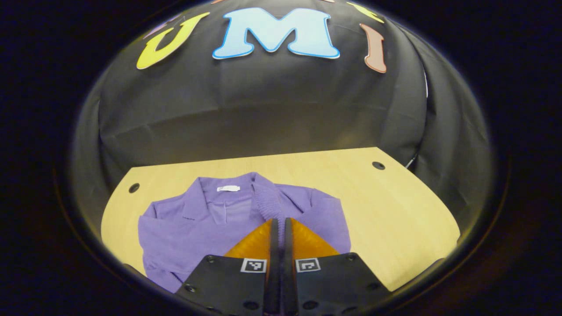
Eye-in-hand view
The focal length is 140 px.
From the viewpoint of this photo, the spot at pixel column 311, row 127 is 0.47 m away.
The spot at pixel column 277, row 180 appears at a camera distance of 0.38 m.
The image puts the spot at pixel column 337, row 128 at a depth of 0.49 m.
